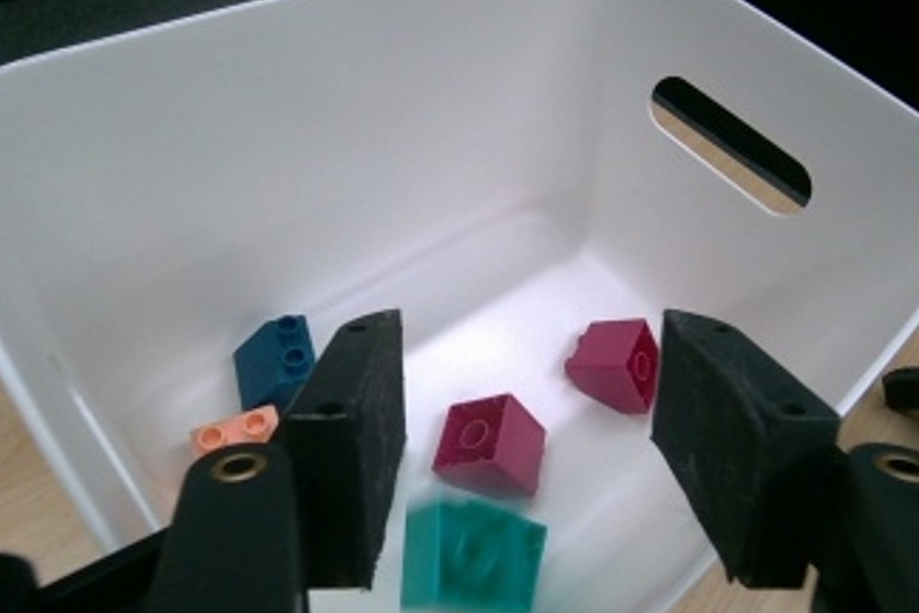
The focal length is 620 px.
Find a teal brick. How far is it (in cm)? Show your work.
Position in the image: (472, 554)
Edges: (403, 548), (541, 561)
Span in the image = √((541 - 403)² + (561 - 548)²) = 139 px
Real span ≈ 5.1 cm
Distance = focal length · real span / span in the image = 620 · 5.1 / 139 = 22.7 cm
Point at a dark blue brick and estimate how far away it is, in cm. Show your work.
Position in the image: (273, 359)
Edges: (273, 322), (273, 404)
Span in the image = 404 - 322 = 82 px
Real span ≈ 3.3 cm
Distance = focal length · real span / span in the image = 620 · 3.3 / 82 = 25.0 cm
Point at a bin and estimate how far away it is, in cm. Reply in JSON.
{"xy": [296, 157], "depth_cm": 22.1}
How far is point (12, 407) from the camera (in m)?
0.245
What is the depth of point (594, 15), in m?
0.264
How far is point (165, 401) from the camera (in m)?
0.245
